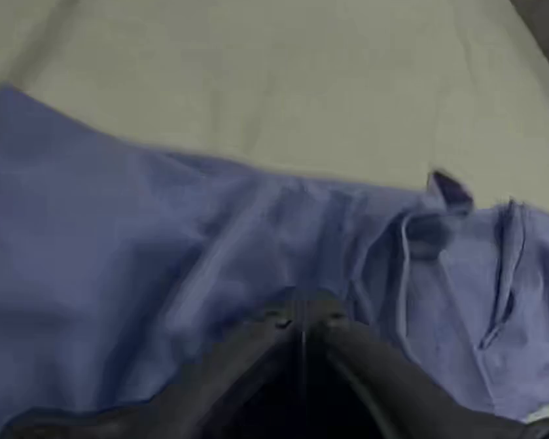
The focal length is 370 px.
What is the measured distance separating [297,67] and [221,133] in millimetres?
70

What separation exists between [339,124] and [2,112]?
0.503 ft

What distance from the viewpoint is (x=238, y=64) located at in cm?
16.4

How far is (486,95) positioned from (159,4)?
1.128ft

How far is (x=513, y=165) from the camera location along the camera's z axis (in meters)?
0.307

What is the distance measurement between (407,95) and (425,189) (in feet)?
0.250

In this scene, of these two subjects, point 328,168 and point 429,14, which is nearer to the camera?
point 328,168

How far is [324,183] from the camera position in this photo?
0.163 m

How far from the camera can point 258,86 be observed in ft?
0.546

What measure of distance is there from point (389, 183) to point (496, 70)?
1.190 ft

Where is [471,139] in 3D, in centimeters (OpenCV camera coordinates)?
(16.1, -6.0, 27.2)

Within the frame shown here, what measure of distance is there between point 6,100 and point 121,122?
0.042 meters

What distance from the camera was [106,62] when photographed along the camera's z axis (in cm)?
12.8

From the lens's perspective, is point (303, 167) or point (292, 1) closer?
point (303, 167)

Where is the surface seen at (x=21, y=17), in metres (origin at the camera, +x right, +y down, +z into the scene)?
(-0.103, -0.073, 0.111)

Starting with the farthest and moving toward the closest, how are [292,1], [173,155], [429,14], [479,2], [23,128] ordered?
[479,2]
[429,14]
[292,1]
[173,155]
[23,128]

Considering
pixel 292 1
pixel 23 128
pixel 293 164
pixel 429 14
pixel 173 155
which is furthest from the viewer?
pixel 429 14

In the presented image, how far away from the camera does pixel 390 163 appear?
0.647ft

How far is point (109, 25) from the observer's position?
133 millimetres

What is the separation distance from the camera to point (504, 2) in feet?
2.550

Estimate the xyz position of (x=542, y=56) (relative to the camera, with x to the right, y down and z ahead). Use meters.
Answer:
(0.728, -0.405, 0.760)

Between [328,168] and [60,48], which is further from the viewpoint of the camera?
[328,168]

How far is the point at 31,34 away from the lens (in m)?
0.112
